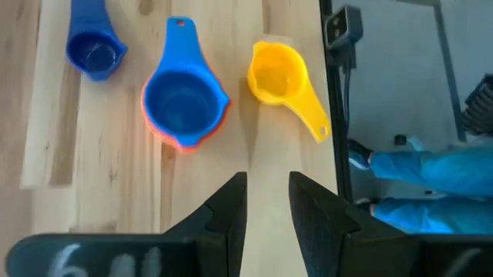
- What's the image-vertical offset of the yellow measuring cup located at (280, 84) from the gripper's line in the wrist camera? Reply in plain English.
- Offset is 1.3 cm up.
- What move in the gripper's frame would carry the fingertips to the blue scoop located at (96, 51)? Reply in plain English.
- Move the gripper 18.2 cm left, 5.5 cm up and 20.0 cm forward.
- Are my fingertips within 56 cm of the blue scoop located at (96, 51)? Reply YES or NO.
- YES.
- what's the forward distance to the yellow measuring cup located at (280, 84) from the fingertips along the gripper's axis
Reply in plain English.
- Estimated 24.1 cm.
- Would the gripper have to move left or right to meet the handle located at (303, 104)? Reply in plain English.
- For the handle located at (303, 104), it's right.
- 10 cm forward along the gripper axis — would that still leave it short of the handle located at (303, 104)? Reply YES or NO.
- YES.
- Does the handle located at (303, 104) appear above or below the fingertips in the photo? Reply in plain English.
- The handle located at (303, 104) appears above the fingertips in the photo.
